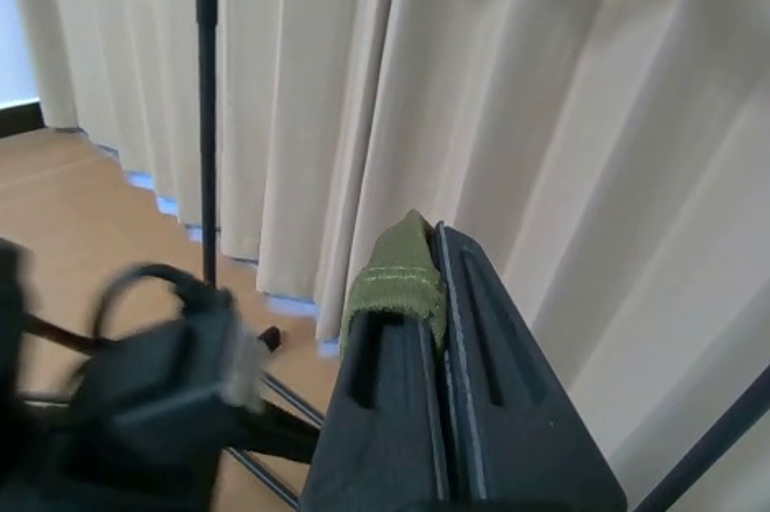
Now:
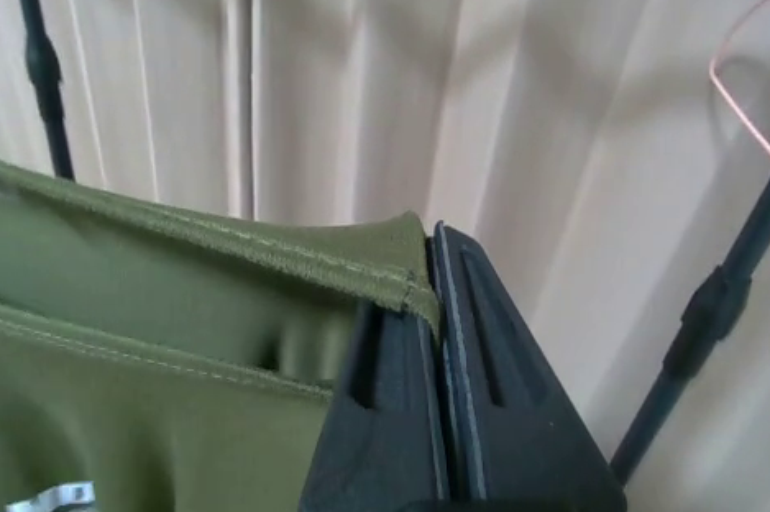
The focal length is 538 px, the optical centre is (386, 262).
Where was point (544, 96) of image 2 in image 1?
[700, 48]
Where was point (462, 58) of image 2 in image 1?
[614, 3]
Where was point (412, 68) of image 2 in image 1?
[562, 7]
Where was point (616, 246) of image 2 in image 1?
[747, 217]
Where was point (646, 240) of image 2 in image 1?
out of view
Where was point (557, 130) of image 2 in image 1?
[708, 86]
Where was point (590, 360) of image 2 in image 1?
[692, 333]
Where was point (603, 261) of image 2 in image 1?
[729, 231]
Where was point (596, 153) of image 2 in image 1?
[747, 114]
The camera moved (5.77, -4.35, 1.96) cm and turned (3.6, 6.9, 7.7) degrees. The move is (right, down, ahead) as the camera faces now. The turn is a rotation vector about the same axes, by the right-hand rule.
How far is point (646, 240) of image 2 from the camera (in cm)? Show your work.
Same point in image 1: out of view, so can't triangulate
Depth by eye ≈ 63.7 cm
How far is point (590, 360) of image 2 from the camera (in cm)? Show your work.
Same point in image 1: (692, 333)
Lens distortion: small
With the camera's turn undone = (692, 333) rotated by (-3.6, -6.9, -7.7) degrees = (622, 327)
Disparity in y = 327 − 360 = -33 px
Pixels from centre = 327 − 262 = 65 px
Depth = (focal length × move down − pixels from centre × move ahead) / disparity = (538 × (-4.35) − 65 × 1.96) / (-33) = (-2340.3 − 127.4) / (-33) = -2467.7 / (-33) = 74.8 cm
